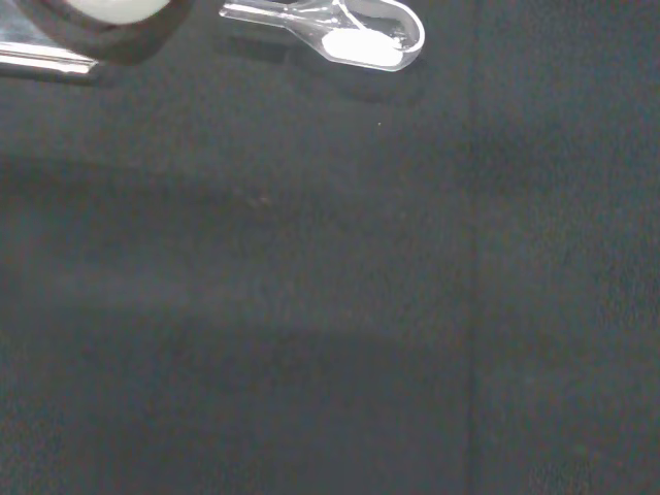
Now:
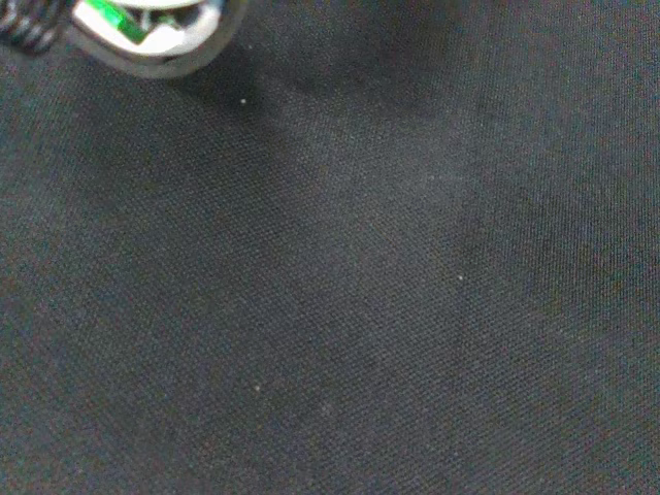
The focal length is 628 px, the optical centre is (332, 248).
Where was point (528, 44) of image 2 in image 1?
[497, 76]
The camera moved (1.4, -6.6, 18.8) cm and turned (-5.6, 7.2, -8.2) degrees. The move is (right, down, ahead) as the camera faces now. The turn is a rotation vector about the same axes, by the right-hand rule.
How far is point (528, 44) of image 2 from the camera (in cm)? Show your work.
In image 1: (497, 76)
Lens distortion: small
With the camera's turn undone = (497, 76) rotated by (5.6, -7.2, 8.2) degrees = (446, 34)
Parallax in x = 446 - 528 = -82 px
Pixels from centre = 446 - 332 = 114 px
Depth = (focal length × move right - pixels from centre × move ahead) / parallax = (628 × 1.4 - 114 × 18.8) / (-82) = (879.2 - 2143.2) / (-82) = -1264 / (-82) = 15.4 cm
